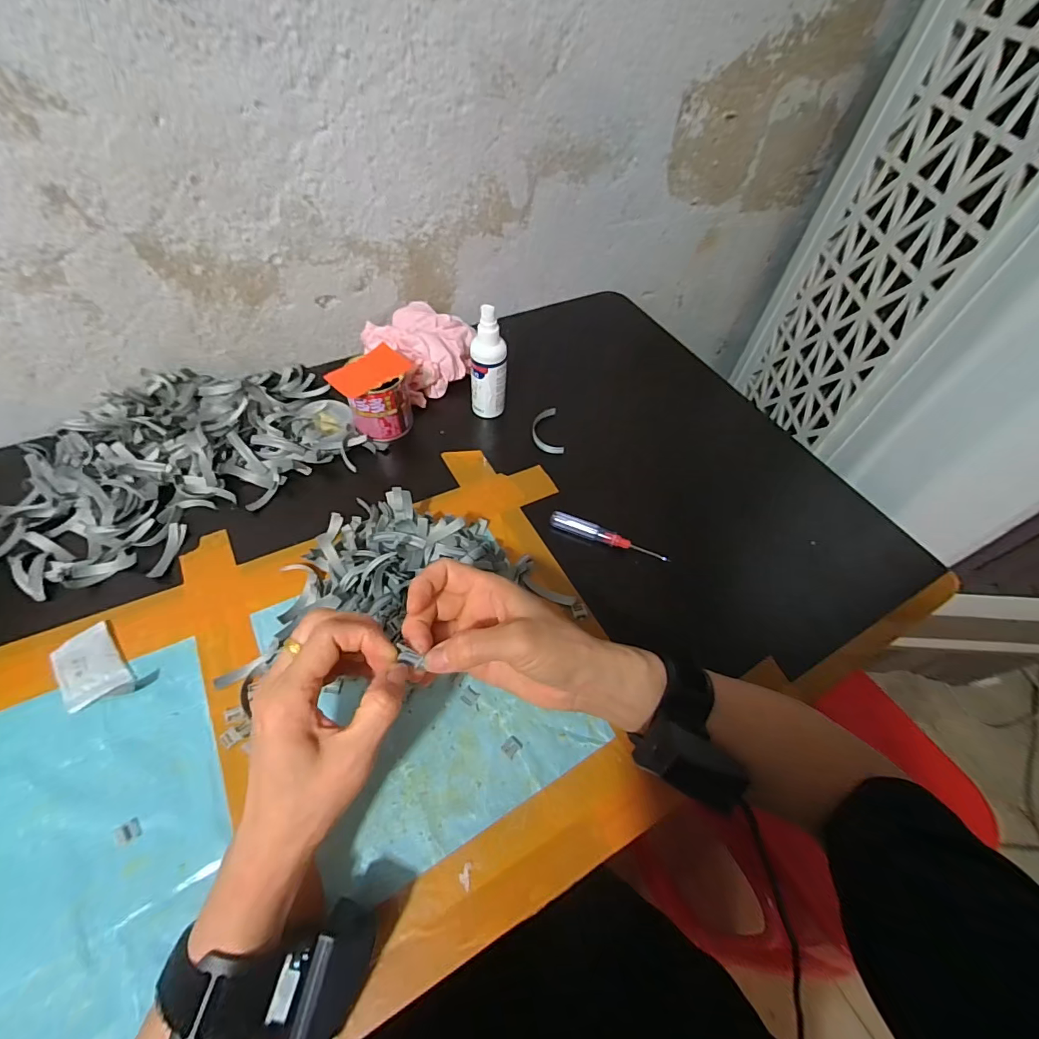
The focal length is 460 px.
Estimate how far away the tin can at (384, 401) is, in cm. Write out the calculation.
Edges: (400, 371), (400, 439)
True span across the line of sight ≈ 7.4 cm
Span in pixels = 439 - 371 = 68 px
Depth = focal length · true span / span in pixels = 460 · 7.4 / 68 = 50.1 cm
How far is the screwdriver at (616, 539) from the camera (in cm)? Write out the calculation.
Edges: (549, 518), (668, 560)
True span across the line of sight ≈ 12.6 cm
Span in pixels = √((668 - 549)² + (560 - 518)²) = 126 px
Depth = focal length · true span / span in pixels = 460 · 12.6 / 126 = 46.0 cm
